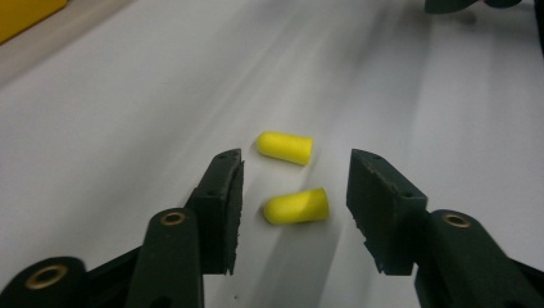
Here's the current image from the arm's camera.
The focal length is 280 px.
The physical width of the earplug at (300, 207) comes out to 0.4 inches.
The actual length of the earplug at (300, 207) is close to 1.0 inches.
